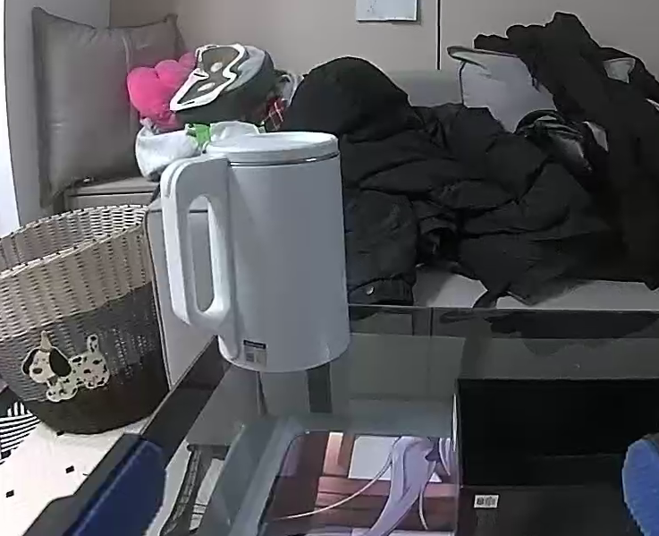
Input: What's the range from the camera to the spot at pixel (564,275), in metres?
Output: 0.93
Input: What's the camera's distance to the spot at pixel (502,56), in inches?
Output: 46
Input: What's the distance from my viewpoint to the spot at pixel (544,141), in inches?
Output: 39
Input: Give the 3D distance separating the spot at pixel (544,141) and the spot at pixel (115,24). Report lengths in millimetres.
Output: 1340
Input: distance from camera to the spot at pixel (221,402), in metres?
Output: 0.49
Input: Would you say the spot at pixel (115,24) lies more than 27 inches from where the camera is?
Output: yes
